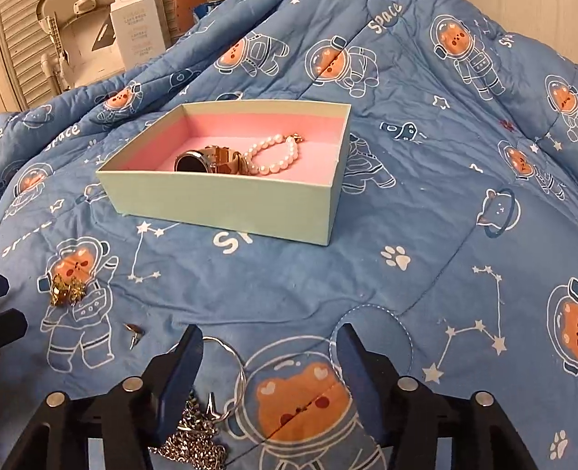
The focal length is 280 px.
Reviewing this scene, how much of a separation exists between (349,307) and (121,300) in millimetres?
148

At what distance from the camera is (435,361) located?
0.133 meters

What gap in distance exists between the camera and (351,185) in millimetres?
238

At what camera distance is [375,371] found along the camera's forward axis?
0.082 meters

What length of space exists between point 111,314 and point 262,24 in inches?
16.29

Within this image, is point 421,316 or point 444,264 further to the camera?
point 444,264

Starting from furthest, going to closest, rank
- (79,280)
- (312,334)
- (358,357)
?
(79,280) > (312,334) > (358,357)

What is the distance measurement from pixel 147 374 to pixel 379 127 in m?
0.348

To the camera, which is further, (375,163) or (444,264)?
(375,163)

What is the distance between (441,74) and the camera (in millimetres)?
313

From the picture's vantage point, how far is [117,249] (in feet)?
0.636

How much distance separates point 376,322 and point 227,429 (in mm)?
102

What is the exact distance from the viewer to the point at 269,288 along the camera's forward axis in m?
0.169

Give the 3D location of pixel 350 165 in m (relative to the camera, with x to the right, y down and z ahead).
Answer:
(0.059, -0.067, 0.258)

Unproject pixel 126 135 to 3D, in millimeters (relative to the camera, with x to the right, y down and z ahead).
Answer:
(-235, -153, 346)

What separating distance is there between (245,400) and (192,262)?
100 mm

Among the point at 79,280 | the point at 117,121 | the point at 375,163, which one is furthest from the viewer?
the point at 117,121

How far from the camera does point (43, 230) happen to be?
0.211 metres

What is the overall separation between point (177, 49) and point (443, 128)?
0.413 m

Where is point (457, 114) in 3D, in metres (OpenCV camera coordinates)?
(0.235, -0.170, 0.312)

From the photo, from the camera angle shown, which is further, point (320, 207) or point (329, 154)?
point (329, 154)

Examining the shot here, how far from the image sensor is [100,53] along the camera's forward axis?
0.938 meters

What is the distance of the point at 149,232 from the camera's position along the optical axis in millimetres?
207
